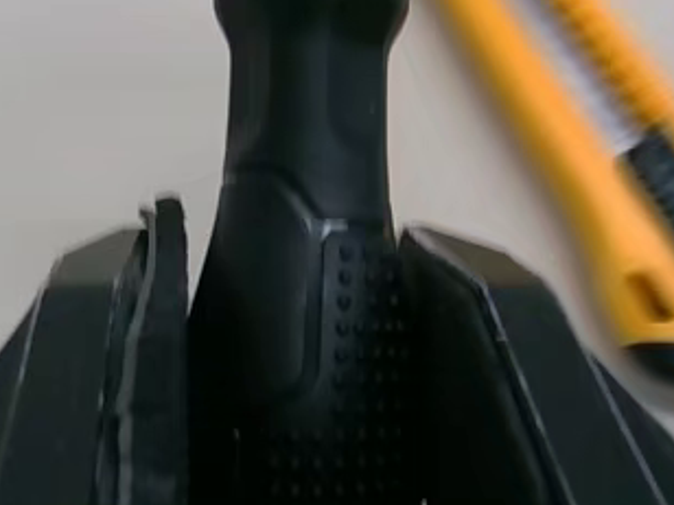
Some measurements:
the spot at <640, 239> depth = 16.6 cm
depth of the black-handled screwdriver at <300, 366> = 8.0 cm
the spot at <357, 31> camera depth = 9.5 cm
range to the spot at <340, 108> = 9.2 cm
depth at the spot at <438, 388> = 7.8 cm
the spot at <493, 165> z distance from camera = 17.8 cm
the spot at <670, 320> depth value = 16.0 cm
